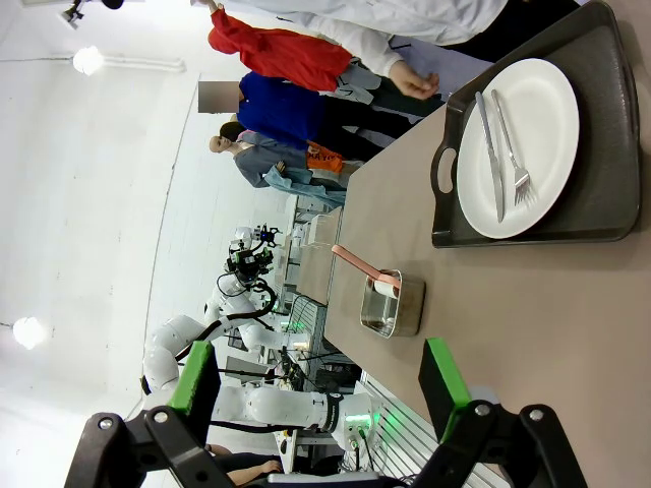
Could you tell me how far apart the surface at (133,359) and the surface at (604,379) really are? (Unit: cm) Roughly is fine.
That's roughly 519 centimetres.
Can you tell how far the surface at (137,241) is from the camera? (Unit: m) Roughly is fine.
Looks like 4.40 metres.
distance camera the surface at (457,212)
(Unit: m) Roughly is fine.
Somewhere near 0.59 metres.
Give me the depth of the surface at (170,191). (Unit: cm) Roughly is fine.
Looks like 449 centimetres.
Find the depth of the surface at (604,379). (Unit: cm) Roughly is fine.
About 27 centimetres from the camera.
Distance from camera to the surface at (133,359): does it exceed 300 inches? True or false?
false
